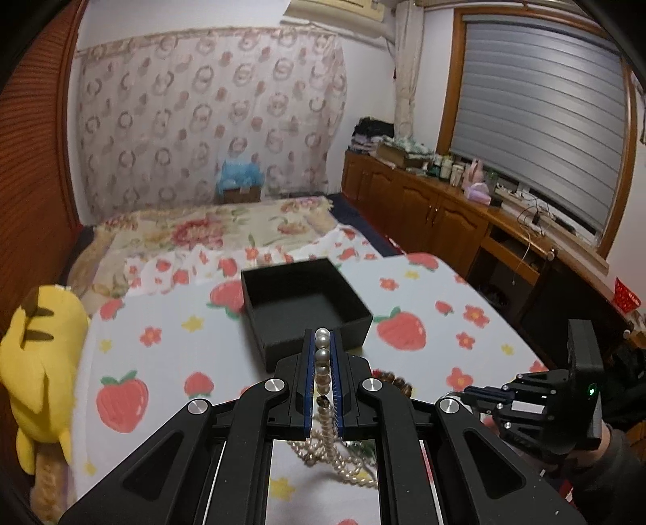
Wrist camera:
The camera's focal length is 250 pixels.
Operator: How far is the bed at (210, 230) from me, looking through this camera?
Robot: Roughly 1.076m
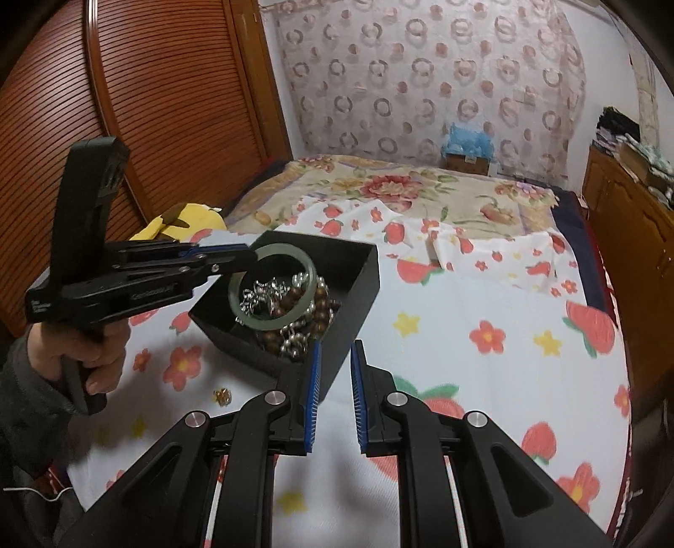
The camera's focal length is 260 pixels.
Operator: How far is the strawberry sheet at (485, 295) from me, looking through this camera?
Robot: Roughly 0.230m
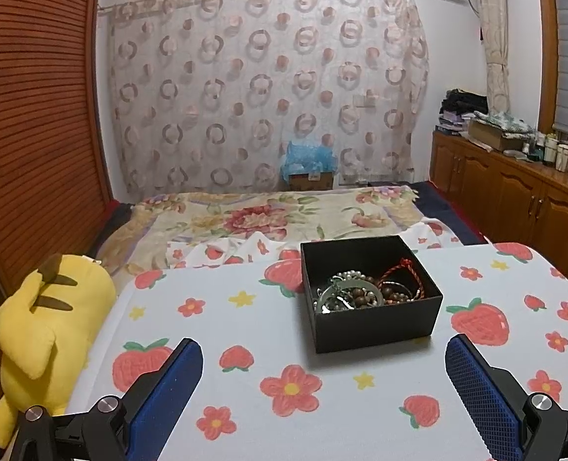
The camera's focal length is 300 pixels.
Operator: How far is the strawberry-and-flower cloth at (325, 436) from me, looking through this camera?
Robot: Roughly 0.203m
